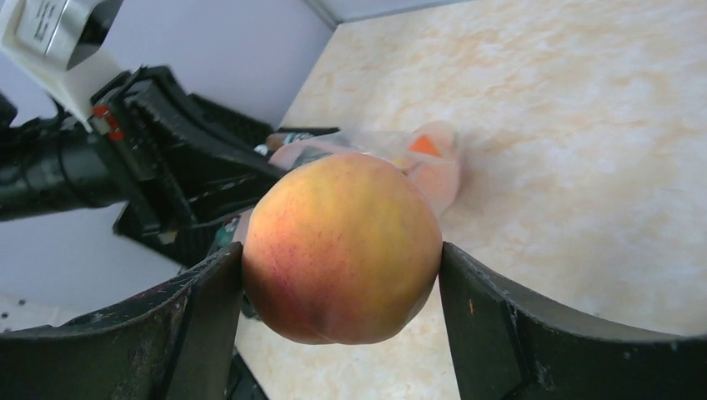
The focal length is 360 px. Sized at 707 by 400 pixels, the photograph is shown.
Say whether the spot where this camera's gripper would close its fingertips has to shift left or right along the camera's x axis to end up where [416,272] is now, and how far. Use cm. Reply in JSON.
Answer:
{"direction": "right", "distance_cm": 2.5}

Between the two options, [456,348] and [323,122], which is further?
[323,122]

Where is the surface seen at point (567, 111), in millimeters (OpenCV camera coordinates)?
(243, -104, 406)

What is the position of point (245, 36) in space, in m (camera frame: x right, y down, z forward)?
(-0.247, -0.379, 0.816)

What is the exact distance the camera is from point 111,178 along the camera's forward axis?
0.719ft

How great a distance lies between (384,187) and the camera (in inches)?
4.88

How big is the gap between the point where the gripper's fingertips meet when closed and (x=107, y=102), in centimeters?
15.2

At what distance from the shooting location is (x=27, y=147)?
21.9 cm

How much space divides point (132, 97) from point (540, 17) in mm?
516

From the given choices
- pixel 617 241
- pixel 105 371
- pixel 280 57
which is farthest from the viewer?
pixel 280 57

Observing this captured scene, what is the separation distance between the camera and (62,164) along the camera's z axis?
0.22 metres

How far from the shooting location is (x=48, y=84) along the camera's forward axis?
0.19 meters

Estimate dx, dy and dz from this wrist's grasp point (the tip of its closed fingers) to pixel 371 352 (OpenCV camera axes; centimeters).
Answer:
(2.5, 16.3, 28.9)

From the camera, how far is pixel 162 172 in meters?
0.21

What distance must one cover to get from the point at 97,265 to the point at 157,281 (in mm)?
130

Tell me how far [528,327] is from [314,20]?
0.97m

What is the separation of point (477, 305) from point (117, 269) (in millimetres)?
884

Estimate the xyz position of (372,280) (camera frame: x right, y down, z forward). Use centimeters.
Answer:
(0.6, 2.5, 11.6)

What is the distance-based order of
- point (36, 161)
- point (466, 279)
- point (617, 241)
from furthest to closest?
1. point (617, 241)
2. point (36, 161)
3. point (466, 279)

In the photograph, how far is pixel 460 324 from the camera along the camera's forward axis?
12.1 centimetres

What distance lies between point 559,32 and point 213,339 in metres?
0.53

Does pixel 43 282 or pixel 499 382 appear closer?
pixel 499 382

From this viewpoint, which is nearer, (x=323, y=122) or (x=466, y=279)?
(x=466, y=279)

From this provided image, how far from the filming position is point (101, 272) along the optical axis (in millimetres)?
766

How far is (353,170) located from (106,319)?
0.08 metres

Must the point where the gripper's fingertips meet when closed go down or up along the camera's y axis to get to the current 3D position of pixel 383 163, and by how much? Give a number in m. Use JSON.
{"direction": "up", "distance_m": 0.035}

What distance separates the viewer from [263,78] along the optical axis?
34.17 inches
